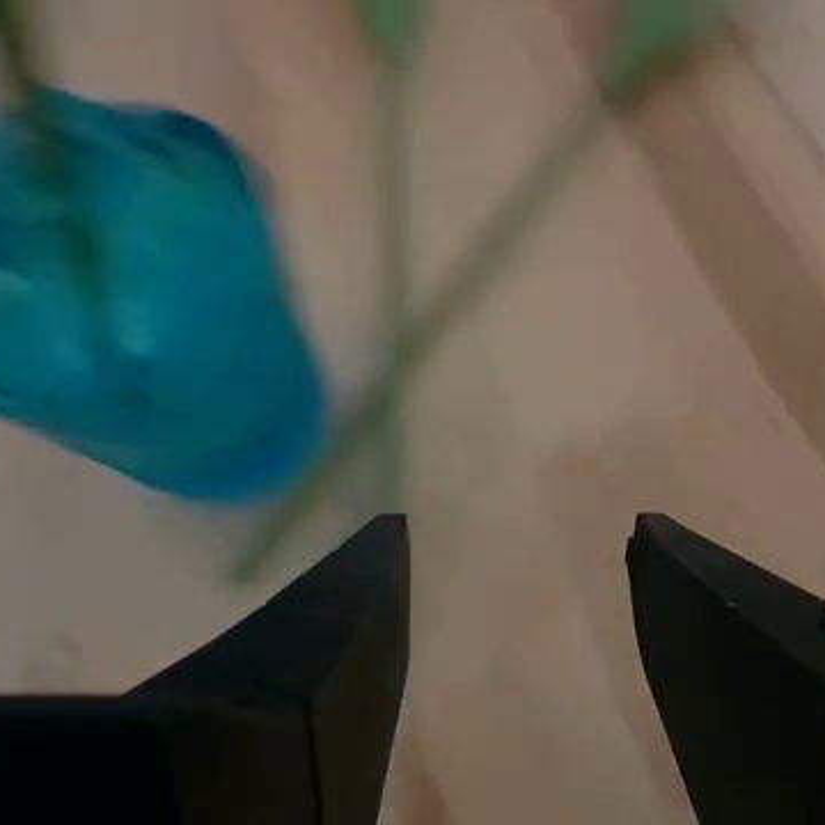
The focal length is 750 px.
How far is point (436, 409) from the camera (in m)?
0.204
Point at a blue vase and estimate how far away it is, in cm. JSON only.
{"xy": [161, 374], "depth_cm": 13.4}
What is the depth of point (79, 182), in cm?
12.7
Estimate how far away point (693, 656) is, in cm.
8.5
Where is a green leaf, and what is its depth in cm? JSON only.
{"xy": [656, 46], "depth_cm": 23.5}
